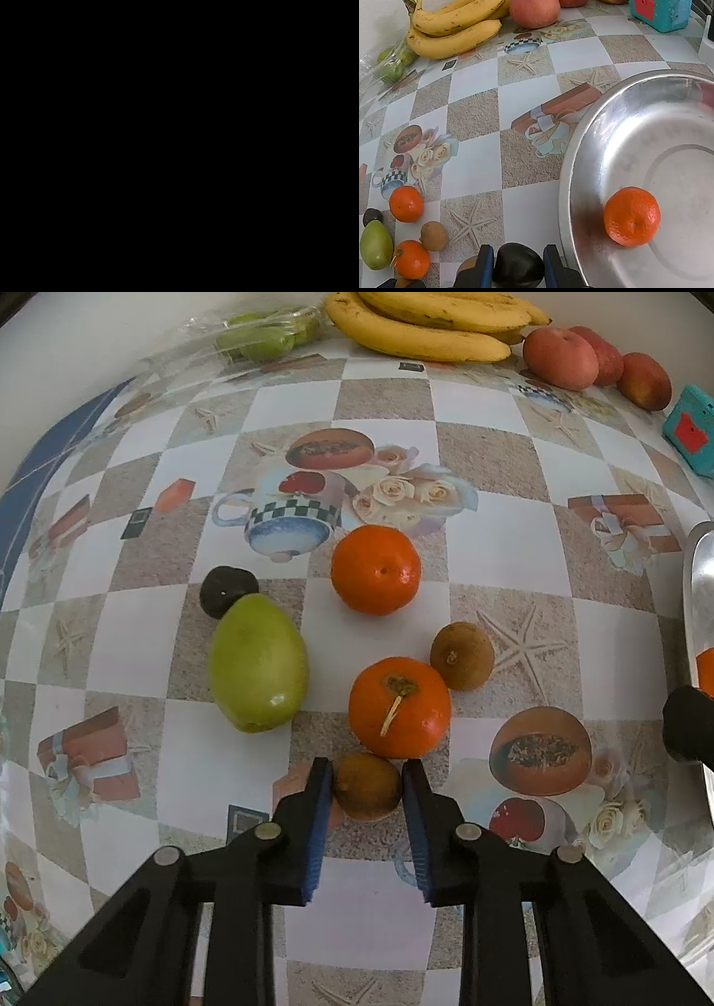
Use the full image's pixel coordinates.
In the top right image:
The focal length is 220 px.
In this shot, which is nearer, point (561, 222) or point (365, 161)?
point (561, 222)

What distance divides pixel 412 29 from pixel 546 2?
23.0 centimetres

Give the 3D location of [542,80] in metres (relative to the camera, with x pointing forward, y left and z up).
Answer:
(0.246, -0.007, 0.073)

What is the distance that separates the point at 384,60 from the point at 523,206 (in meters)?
0.385

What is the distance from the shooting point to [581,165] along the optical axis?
0.521 ft

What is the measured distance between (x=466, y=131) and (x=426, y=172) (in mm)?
64

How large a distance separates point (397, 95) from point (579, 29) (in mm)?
305

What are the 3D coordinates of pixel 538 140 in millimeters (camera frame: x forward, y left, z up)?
(209, -2, 3)

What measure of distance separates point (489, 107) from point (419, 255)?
169 mm

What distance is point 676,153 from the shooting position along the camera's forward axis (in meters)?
0.171

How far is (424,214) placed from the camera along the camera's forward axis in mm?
200

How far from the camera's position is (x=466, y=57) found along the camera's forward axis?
31.4 centimetres

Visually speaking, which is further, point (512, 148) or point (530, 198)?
point (512, 148)

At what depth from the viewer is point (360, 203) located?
0.776 ft

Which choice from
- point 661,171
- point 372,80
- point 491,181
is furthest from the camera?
point 372,80

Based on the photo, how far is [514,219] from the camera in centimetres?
17.6

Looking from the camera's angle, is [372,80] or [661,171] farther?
[372,80]

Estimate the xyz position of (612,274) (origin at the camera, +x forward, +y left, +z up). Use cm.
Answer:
(13.2, -5.7, -8.9)

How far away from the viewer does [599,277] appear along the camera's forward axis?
12.4 centimetres

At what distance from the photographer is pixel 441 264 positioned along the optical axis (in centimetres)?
16.9

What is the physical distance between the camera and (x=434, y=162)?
22.9 centimetres

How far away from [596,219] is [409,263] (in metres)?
0.159

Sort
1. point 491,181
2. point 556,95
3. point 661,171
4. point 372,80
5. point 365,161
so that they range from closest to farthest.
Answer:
point 661,171
point 491,181
point 556,95
point 365,161
point 372,80
